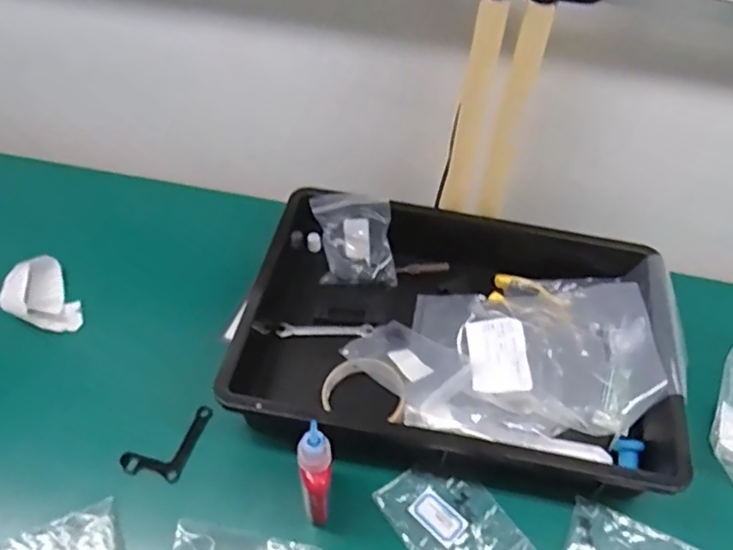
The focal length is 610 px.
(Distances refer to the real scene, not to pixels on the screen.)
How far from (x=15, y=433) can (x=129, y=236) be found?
0.843 feet

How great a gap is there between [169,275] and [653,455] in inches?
23.31

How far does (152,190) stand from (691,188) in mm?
699

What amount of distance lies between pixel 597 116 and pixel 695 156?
0.449ft

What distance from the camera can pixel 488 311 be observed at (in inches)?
26.58

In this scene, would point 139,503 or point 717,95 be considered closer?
point 139,503

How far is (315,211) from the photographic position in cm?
71.9

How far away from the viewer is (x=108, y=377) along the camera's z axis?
74.2 cm

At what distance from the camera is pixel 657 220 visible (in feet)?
2.669

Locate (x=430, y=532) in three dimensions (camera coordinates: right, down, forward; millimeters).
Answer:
(60, 239, 565)

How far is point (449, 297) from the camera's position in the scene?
0.707m

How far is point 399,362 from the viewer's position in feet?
2.127

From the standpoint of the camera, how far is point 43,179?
787mm

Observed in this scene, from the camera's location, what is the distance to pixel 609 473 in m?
0.539

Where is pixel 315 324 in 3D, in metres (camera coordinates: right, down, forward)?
(-0.056, 0.056, 0.698)

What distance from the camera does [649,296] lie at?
649 mm

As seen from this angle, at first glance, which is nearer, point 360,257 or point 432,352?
point 432,352

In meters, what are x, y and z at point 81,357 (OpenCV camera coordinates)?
(-0.330, 0.096, 0.733)

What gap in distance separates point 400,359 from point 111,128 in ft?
3.148

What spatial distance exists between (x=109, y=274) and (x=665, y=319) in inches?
25.45

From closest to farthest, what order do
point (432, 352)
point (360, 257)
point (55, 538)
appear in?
point (55, 538), point (432, 352), point (360, 257)

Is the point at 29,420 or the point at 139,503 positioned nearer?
the point at 139,503

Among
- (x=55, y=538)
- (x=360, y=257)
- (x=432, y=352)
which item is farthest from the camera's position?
(x=360, y=257)
